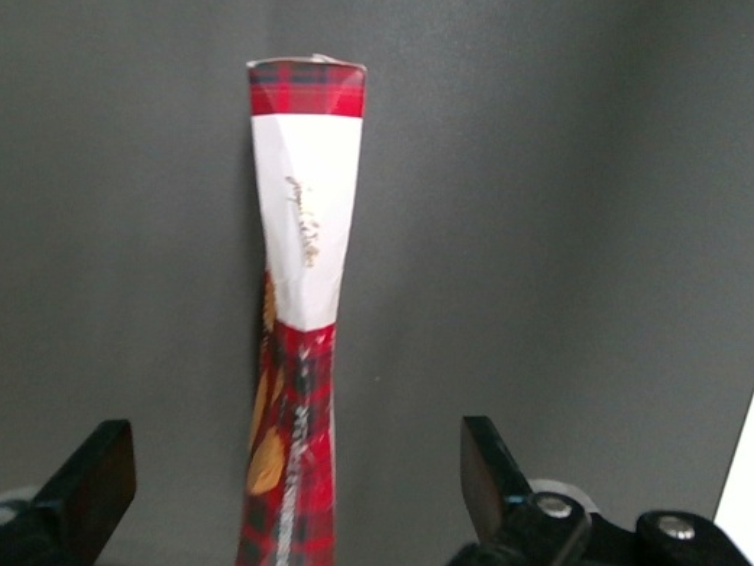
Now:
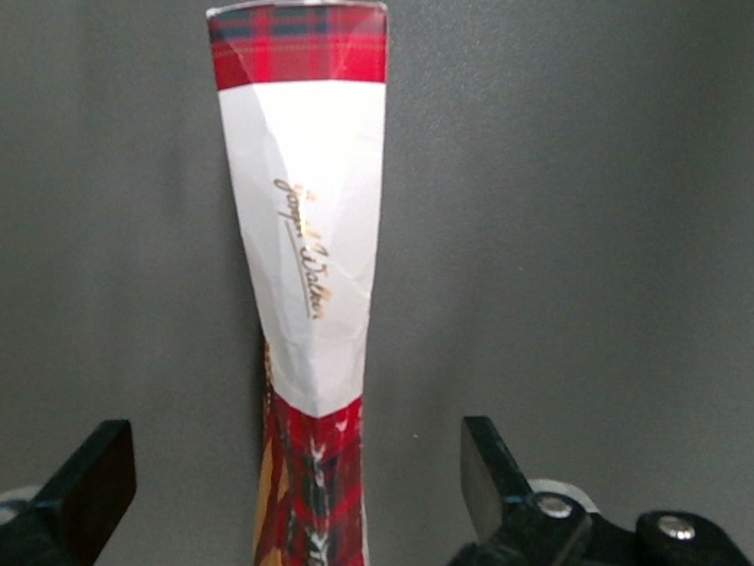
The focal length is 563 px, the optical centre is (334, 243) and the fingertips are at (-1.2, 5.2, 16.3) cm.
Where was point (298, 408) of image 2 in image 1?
[292, 327]
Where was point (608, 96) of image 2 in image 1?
[539, 124]
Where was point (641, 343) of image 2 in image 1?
[555, 316]
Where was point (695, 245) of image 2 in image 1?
[600, 242]
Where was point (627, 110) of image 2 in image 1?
[553, 136]
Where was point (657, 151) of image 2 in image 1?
[574, 169]
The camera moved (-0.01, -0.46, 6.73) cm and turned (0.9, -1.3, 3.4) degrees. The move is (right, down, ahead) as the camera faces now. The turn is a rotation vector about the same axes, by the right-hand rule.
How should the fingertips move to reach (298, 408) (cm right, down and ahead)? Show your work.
In image 1: (292, 327)
Lens distortion: small
Corrected for the turn = (292, 327) rotated by (-0.9, 1.3, -3.4) degrees = (310, 338)
Disparity in y = 338 - 408 = -70 px
Pixels from centre = 338 - 243 = 95 px
Depth = (focal length × move down - pixels from centre × move ahead) / disparity = (563 × (-0.46) - 95 × 6.73) / (-70) = (-258.98 - 639.35) / (-70) = -898.33 / (-70) = 12.8 cm
Right of the camera = (x - centre x) × depth / focal length = (298 - 334) × 12.8 / 563 = -0.8 cm
Down from the camera = (y - centre y) × depth / focal length = (408 - 243) × 12.8 / 563 = 3.8 cm
Offset = (right, down, depth) - fingertips = (-0.8, 3.8, 12.8) - (-1.2, 5.2, 16.3) = (0.4, -1.4, -3.5) cm
Would closing now pinch that exact spot? no
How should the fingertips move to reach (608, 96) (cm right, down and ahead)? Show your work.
In image 1: (539, 124)
Lens distortion: small
Corrected for the turn = (539, 124) rotated by (-0.9, 1.3, -3.4) degrees = (546, 120)
Disparity in x = 546 - 608 = -62 px
Pixels from centre = 546 - 334 = 212 px
Depth = (focal length × move right - pixels from centre × move ahead) / disparity = (563 × (-0.01) - 212 × 6.73) / (-62) = (-5.63 - 1426.76) / (-62) = -1432.39 / (-62) = 23.1 cm
Right of the camera = (x - centre x) × depth / focal length = (608 - 334) × 23.1 / 563 = 11.2 cm
Down from the camera = (y - centre y) × depth / focal length = (96 - 243) × 23.1 / 563 = -6.0 cm
Offset = (right, down, depth) - fingertips = (11.2, -6.0, 23.1) - (-1.2, 5.2, 16.3) = (12.4, -11.2, 6.8) cm
Would closing now pinch that exact spot? no
